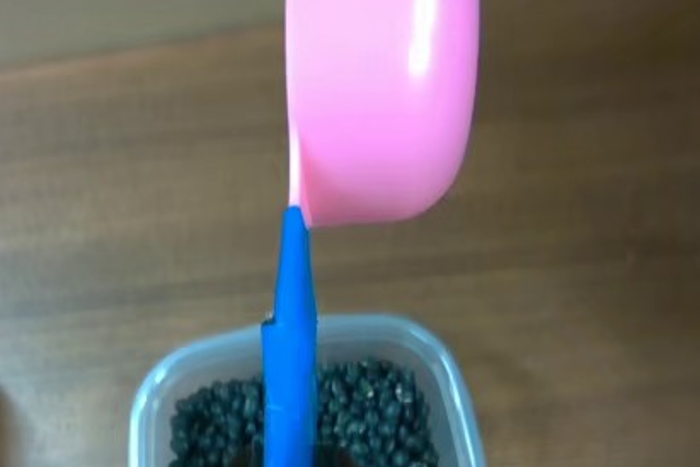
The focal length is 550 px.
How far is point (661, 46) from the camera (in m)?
0.425
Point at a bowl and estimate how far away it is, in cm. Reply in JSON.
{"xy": [218, 358], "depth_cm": 28.0}
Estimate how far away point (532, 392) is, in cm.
32.6
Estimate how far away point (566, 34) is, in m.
0.437
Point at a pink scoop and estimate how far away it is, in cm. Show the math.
Pixel: (380, 19)
Opposite edges: (288, 96), (472, 96)
Apparent size = 472 - 288 = 184 px
Real size ~ 3.7 cm
Depth = focal length * real size / apparent size = 550 * 3.7 / 184 = 11.1 cm
